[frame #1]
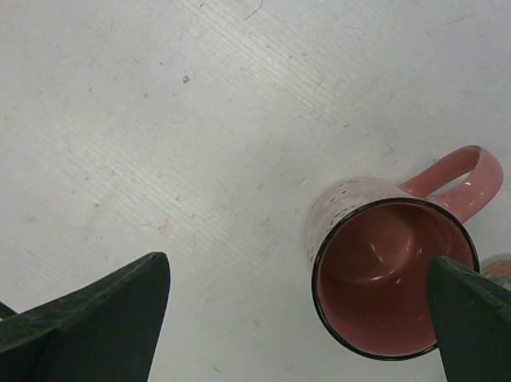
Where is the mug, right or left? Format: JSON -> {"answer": "right"}
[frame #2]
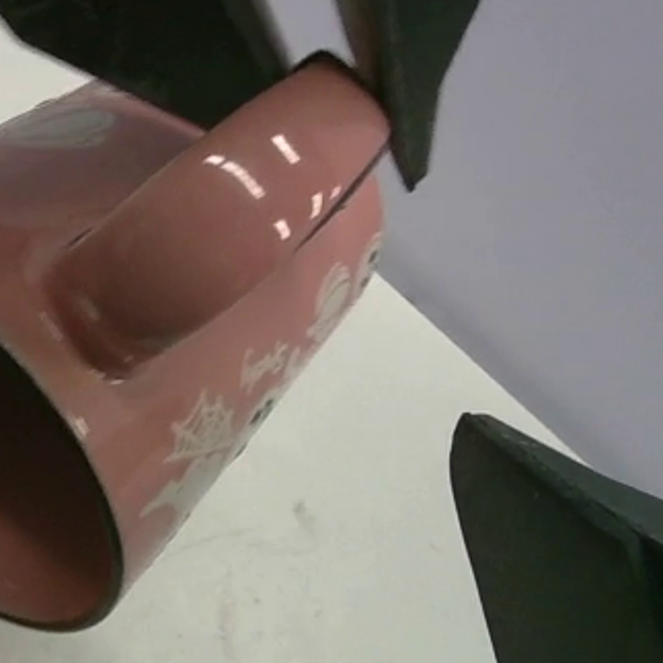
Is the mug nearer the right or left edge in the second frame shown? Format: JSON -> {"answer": "left"}
